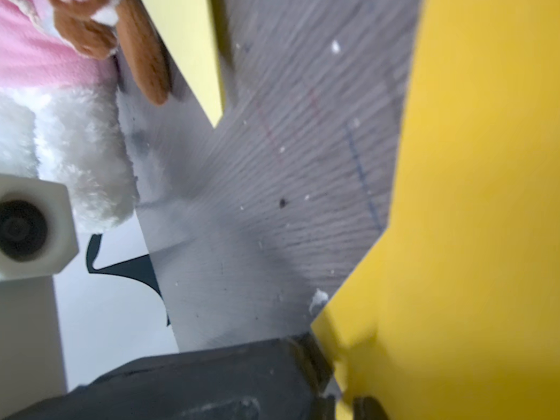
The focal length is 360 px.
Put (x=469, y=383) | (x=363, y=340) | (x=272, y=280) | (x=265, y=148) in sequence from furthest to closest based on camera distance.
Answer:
(x=272, y=280) → (x=265, y=148) → (x=363, y=340) → (x=469, y=383)

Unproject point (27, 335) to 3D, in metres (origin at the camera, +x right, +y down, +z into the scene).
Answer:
(-0.079, 0.038, 0.136)

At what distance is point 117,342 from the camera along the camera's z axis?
2.068 feet

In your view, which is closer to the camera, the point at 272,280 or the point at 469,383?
the point at 469,383

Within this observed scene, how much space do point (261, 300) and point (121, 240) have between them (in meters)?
0.539

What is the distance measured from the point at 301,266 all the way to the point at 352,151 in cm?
4.9

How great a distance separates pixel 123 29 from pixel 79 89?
162 millimetres

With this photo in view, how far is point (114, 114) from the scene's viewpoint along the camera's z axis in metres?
0.344

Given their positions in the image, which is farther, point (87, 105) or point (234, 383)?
point (87, 105)

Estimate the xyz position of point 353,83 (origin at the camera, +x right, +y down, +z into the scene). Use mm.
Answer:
(15, -23, 68)

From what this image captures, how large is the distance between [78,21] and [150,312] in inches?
20.72

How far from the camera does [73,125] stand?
323 millimetres

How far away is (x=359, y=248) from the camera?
0.081 metres

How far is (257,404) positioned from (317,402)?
16 mm

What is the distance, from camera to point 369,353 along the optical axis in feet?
0.279

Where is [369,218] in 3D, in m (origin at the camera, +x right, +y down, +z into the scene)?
(0.019, 0.002, 0.074)

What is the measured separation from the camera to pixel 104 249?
0.635m

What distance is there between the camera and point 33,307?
0.139m

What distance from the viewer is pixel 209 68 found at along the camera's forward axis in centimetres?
11.6

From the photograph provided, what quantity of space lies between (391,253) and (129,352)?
0.651 metres

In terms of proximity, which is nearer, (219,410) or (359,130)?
(359,130)

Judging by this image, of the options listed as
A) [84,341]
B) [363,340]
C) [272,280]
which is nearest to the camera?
[363,340]

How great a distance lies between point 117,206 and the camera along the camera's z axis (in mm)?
323
